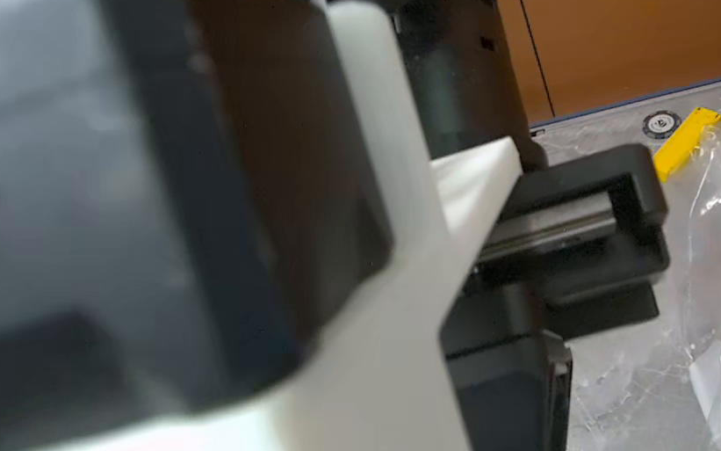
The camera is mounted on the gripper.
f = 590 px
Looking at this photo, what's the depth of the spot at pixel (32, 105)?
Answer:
1.6 inches
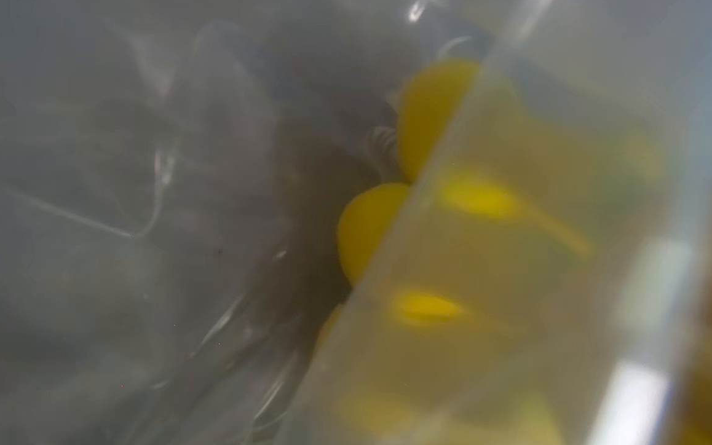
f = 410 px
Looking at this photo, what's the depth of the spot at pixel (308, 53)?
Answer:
4.1 inches
